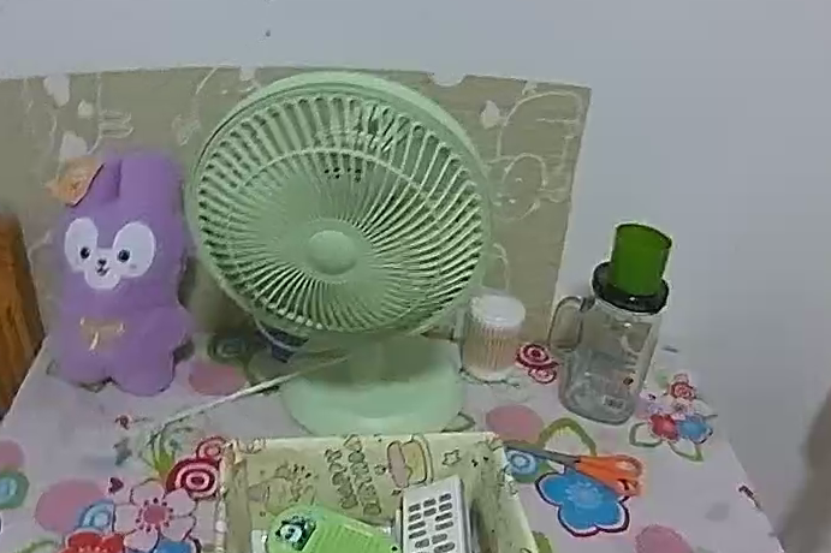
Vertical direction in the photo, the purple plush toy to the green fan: up.
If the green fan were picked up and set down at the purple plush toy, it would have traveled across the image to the left.
